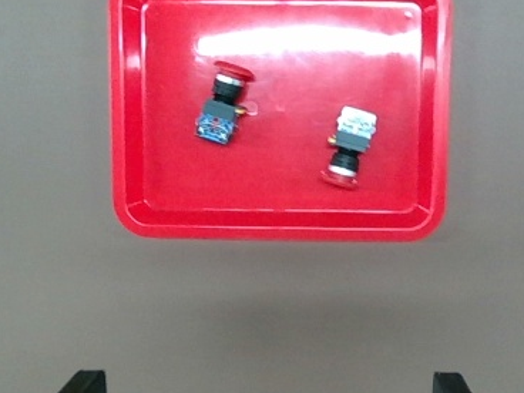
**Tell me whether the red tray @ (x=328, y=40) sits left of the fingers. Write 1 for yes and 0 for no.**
0

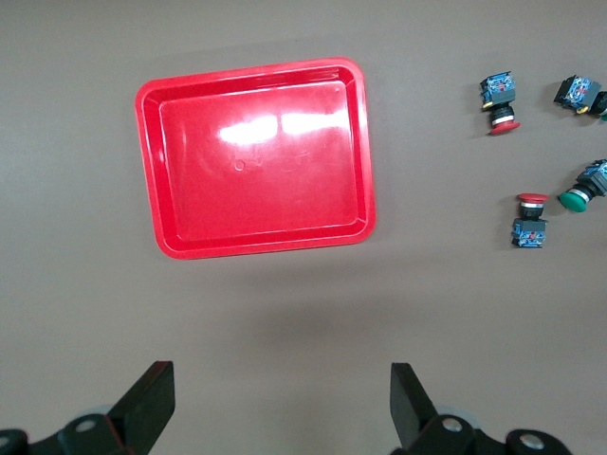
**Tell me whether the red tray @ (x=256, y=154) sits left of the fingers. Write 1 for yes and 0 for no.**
1

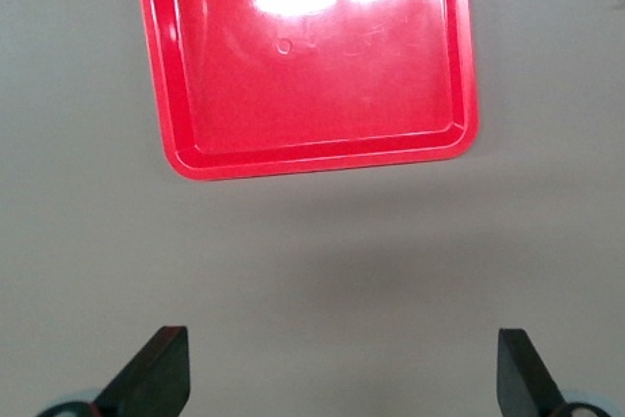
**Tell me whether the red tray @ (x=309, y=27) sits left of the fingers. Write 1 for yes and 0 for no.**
1

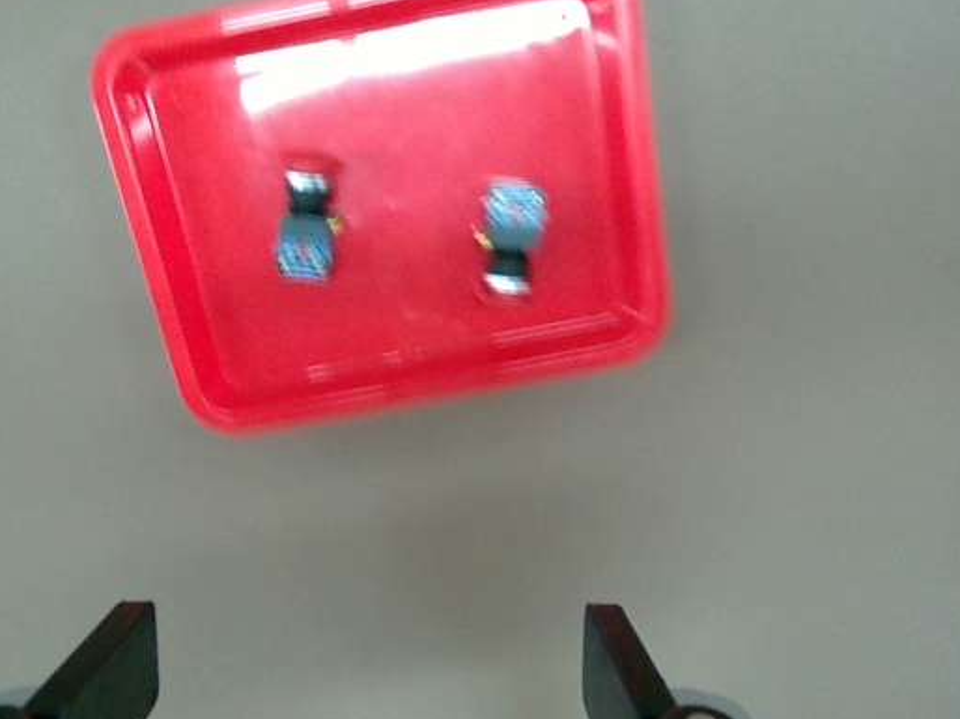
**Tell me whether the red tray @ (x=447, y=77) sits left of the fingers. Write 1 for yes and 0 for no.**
0

